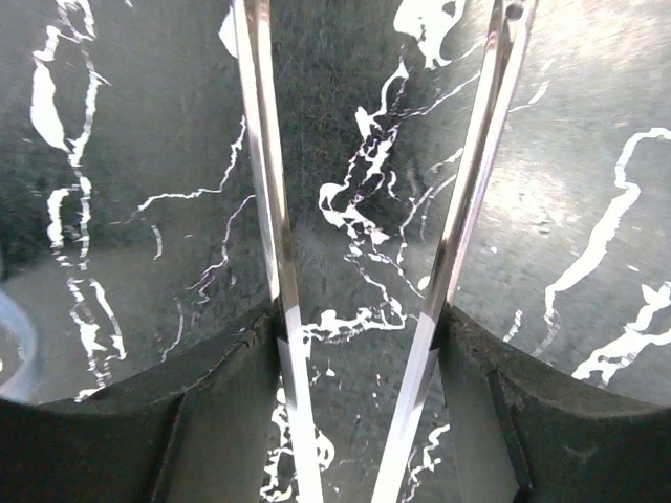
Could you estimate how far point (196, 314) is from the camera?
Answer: 7.8 inches.
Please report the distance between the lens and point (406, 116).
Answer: 5.8 inches.
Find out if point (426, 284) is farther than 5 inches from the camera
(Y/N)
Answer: Y.
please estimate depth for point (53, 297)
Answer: 7.9 inches.
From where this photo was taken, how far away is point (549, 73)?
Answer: 5.3 inches.
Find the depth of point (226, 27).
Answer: 5.4 inches.
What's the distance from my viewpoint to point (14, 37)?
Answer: 5.8 inches.
